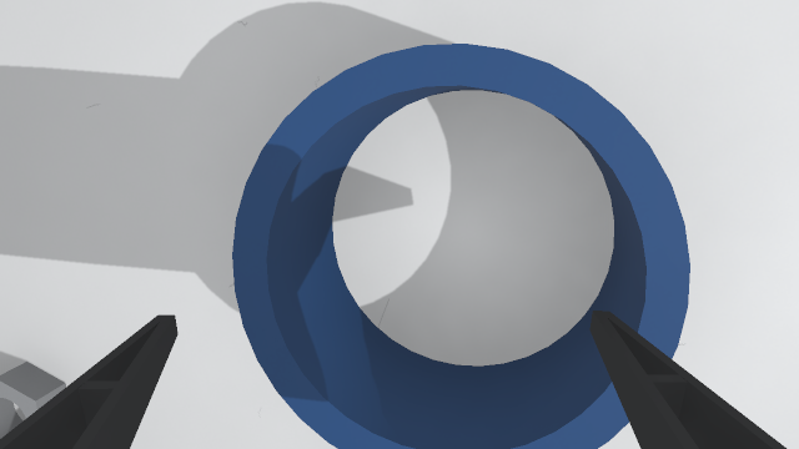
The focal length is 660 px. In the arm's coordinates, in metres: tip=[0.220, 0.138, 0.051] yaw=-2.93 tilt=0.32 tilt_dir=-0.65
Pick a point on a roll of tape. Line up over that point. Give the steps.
Roll of tape: pixel (396, 381)
Going straight down, the gripper lands at: (431, 251)
Gap right in the image ≈ -0.006 m
Gap up in the image ≈ -0.029 m
Image right, in the arm's axes = (cos(yaw), sin(yaw)) = (cos(-2.93), sin(-2.93)) = (-0.978, -0.210)
Image up, in the arm's axes = (-sin(yaw), cos(yaw)) = (0.210, -0.978)
Move = gap right × image right + gap up × image up = -0.006 × (-0.978, -0.210) + (-0.029) × (0.210, -0.978) = (0.000, 0.030) m
Goal = tip + move = (0.220, 0.138) + (0.000, 0.030) = (0.220, 0.168) m
Length of the move = √(0.000² + 0.030²) = 0.030 m
Lined up to begin with (within 0.02 m)? 0.030 ≥ 0.02, so no
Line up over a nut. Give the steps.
Nut: pixel (25, 393)
Going straight down, the gripper lands at: (431, 251)
Gap right in the image ≈ -0.122 m
Gap up in the image ≈ -0.046 m
Image right, in the arm's axes = (cos(yaw), sin(yaw)) = (cos(-2.93), sin(-2.93)) = (-0.978, -0.210)
Image up, in the arm's axes = (-sin(yaw), cos(yaw)) = (0.210, -0.978)
Move = gap right × image right + gap up × image up = -0.122 × (-0.978, -0.210) + (-0.046) × (0.210, -0.978) = (0.110, 0.071) m
Goal = tip + move = (0.220, 0.138) + (0.110, 0.071) = (0.330, 0.209) m
Length of the move = √(0.110² + 0.071²) = 0.131 m
Lined up to begin with (within 0.02 m)? 0.131 ≥ 0.02, so no
